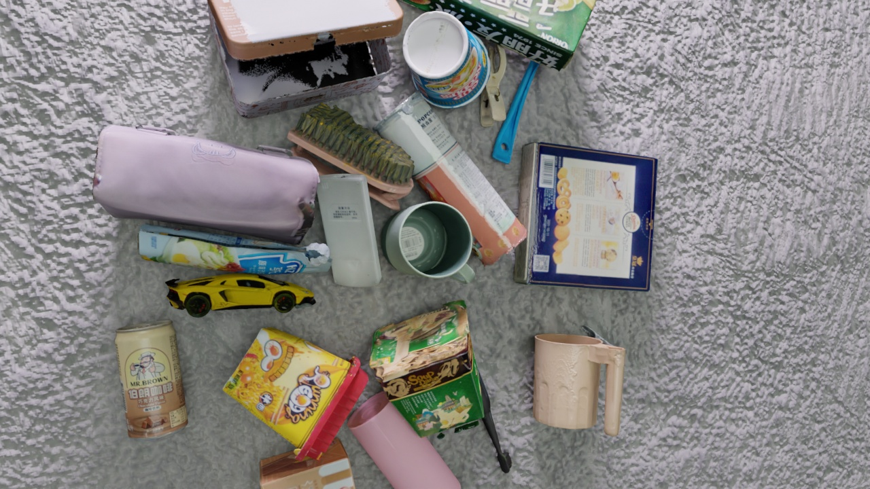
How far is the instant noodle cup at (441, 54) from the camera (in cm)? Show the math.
Edges: (446, 12), (446, 108)
Actual span across the view ≈ 10.8 cm
Span in the image = 108 − 12 = 96 px
Focal length ≈ 620 px
Depth = focal length × actual span / span in the image = 620 × 10.8 / 96 = 69.8 cm
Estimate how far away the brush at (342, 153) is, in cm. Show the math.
Edges: (298, 119), (409, 193)
Actual span across the view ≈ 15.0 cm
Span in the image = √((409 − 298)² + (193 − 119)²) = 133 px
Depth = focal length × actual span / span in the image = 620 × 15.0 / 133 = 69.9 cm
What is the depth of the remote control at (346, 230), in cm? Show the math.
Edges: (339, 174), (358, 287)
Actual span across the view ≈ 12.8 cm
Span in the image = √((358 − 339)² + (287 − 174)²) = 115 px
Depth = focal length × actual span / span in the image = 620 × 12.8 / 115 = 69.0 cm
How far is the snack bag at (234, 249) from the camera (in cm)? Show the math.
Edges: (138, 242), (330, 264)
Actual span across the view ≈ 20.3 cm
Span in the image = √((330 − 138)² + (264 − 242)²) = 193 px
Depth = focal length × actual span / span in the image = 620 × 20.3 / 193 = 65.2 cm
